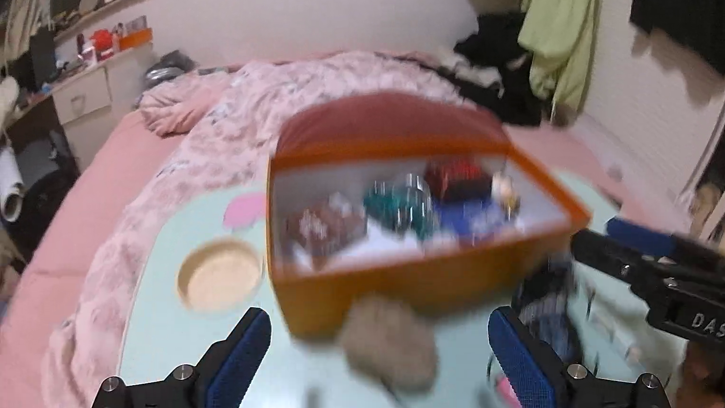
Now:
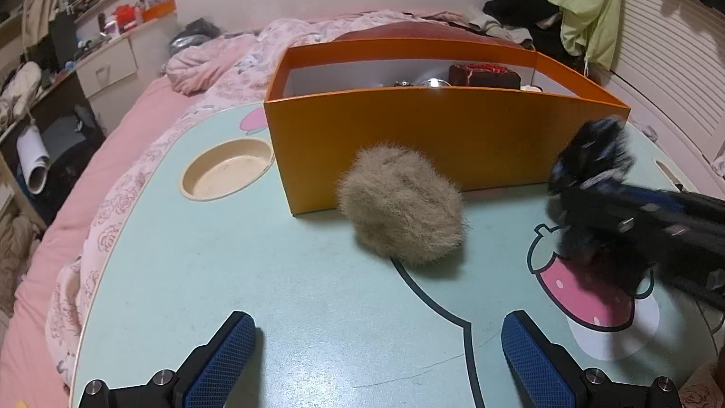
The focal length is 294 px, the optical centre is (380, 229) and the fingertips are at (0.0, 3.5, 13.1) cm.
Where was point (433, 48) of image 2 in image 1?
[411, 148]
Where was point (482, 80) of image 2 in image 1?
[456, 188]
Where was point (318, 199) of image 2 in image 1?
[313, 329]
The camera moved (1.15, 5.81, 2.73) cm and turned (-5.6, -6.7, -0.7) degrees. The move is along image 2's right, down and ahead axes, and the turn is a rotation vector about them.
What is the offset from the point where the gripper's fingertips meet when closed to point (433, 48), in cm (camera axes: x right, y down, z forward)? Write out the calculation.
Same point in image 1: (411, 148)
Lens distortion: too large to triangulate
Estimated depth ~ 21.1 cm
Right of the camera ~ 4.5 cm
Down from the camera ~ -15.3 cm
From the fingertips = (right, down, depth) - fingertips = (4.5, -15.3, 21.1) - (0.0, 3.5, 13.1) = (4.5, -18.8, 8.0) cm
Would closing now pinch that exact spot? no
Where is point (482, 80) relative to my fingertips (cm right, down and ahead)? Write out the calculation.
Same point in image 1: (456, 188)
Lens distortion: too large to triangulate
Estimated depth ~ 20.2 cm
Right of the camera ~ 8.1 cm
Down from the camera ~ -11.9 cm
From the fingertips = (right, down, depth) - fingertips = (8.1, -11.9, 20.2) - (0.0, 3.5, 13.1) = (8.1, -15.4, 7.1) cm
Would closing now pinch that exact spot? no
